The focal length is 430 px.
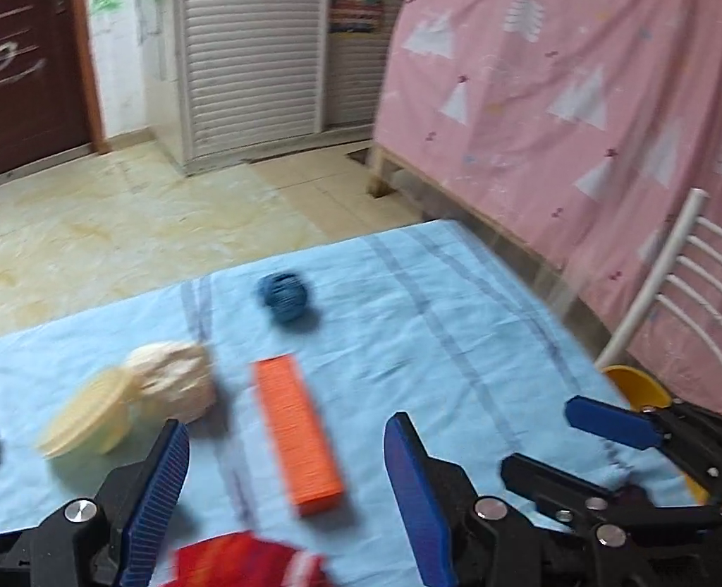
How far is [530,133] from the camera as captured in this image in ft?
4.206

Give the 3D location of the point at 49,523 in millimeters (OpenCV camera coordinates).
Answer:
(-57, 43, 57)

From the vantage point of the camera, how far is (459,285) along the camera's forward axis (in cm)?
35.7

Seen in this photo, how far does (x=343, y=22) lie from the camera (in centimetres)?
191.3

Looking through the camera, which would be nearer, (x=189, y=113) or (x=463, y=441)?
(x=463, y=441)

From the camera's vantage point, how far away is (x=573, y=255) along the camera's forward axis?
1.252 m

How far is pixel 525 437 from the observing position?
0.846 ft

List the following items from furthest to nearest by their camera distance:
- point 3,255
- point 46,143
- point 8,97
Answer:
point 46,143
point 8,97
point 3,255

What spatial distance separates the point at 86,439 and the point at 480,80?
151.9 cm

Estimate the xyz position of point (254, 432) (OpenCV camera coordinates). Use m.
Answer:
(-0.059, 0.079, 0.233)

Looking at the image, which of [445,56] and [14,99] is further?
[14,99]

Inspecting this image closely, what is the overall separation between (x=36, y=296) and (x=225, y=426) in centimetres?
142.8

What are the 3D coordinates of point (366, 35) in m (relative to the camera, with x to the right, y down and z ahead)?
(0.084, -1.380, 2.041)

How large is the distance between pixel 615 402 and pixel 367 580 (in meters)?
0.235

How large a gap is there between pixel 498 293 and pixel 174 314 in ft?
0.853

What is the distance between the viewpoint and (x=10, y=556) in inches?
2.00

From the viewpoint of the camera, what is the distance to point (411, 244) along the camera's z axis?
0.386 m

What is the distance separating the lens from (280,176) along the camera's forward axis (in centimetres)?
198.9

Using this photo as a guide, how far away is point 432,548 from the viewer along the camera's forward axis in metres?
0.076

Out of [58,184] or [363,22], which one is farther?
[363,22]

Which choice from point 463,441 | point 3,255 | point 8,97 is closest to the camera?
point 463,441

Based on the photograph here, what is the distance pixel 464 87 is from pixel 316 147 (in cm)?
107.2

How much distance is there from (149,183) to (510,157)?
156.2cm
